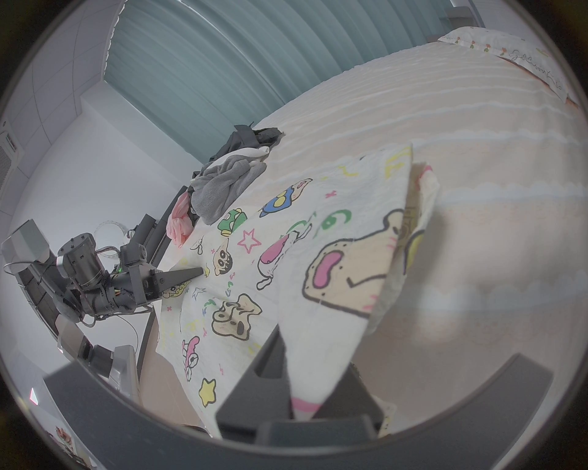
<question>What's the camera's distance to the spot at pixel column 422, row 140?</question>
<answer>4.9 inches</answer>
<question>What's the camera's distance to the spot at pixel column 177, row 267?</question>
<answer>10.2 inches</answer>
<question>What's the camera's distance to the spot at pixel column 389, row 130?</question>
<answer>6.4 inches</answer>
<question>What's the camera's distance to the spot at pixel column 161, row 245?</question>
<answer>66.0 inches</answer>
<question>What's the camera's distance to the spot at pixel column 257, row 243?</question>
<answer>6.6 inches</answer>
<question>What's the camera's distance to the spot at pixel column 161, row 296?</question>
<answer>7.4 inches</answer>
